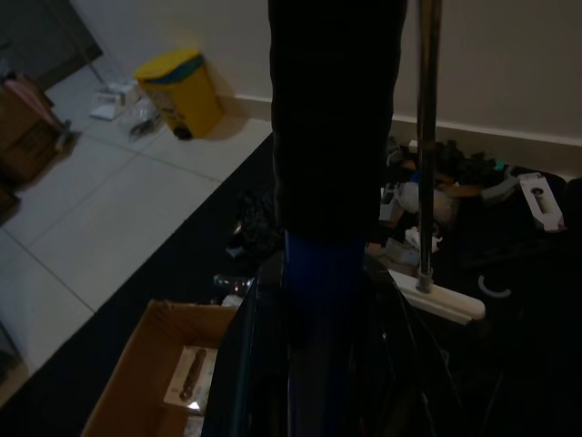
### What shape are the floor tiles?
The floor tiles look rectangular.

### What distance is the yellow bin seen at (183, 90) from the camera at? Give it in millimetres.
1121 mm

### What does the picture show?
It shows a dimly lit, cluttered floor with pale tiles, a dark covering, an open cardboard box, a yellow bin and a metal pole with a white base, behind a dark object close to the camera.

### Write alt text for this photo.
A dim room with a yellow bin by the wall, a cardboard box and scattered items on a dark surface, partly blocked by a black and blue object.

